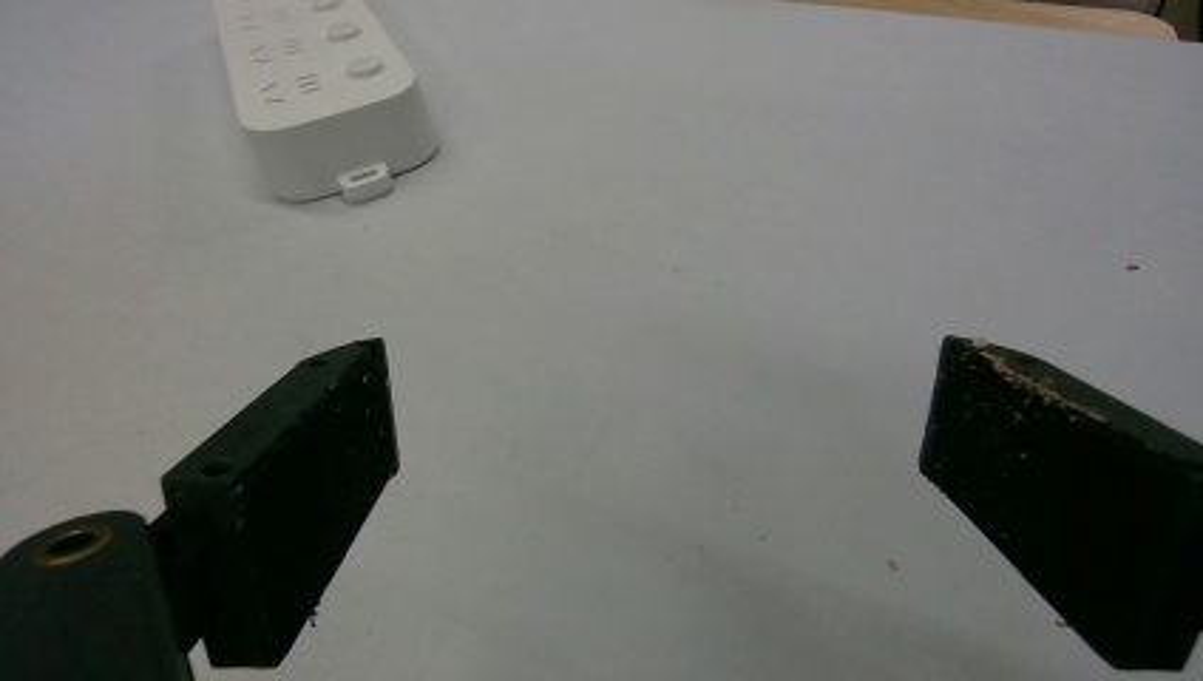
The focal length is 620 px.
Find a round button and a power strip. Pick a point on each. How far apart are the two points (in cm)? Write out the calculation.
Round button: at (364, 66), depth ≈ 24.5 cm
Power strip: at (324, 80), depth ≈ 24.1 cm
Offset across the image ≈ 1.6 cm
Depth offset = 24.5 - 24.1 = 0.4 cm
Straight-line distance = sqrt(offset across the image^2 + depth offset^2) = sqrt(1.6^2 + 0.4^2) = 1.6 cm
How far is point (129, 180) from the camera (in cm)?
25.7
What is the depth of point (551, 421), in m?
0.16
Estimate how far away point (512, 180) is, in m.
0.24
